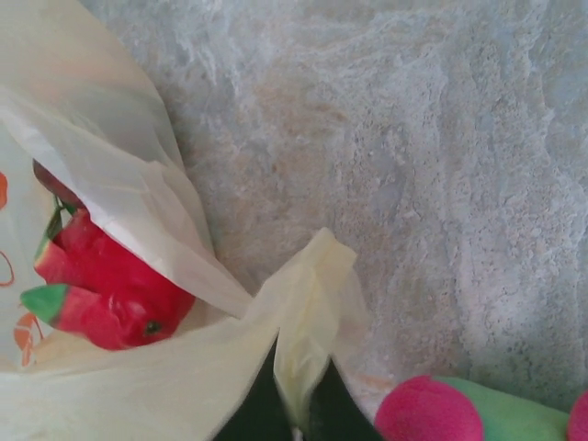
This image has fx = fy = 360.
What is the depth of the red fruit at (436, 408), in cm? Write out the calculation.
Real size ≈ 3.6 cm
Endpoints: (379, 408), (474, 408)
Size in pixels = 474 − 379 = 95 px
Distance = focal length × real size ÷ size in pixels = 360 × 3.6 ÷ 95 = 13.6 cm
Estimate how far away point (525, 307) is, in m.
0.17
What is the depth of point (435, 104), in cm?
18.1
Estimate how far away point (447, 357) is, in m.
0.19
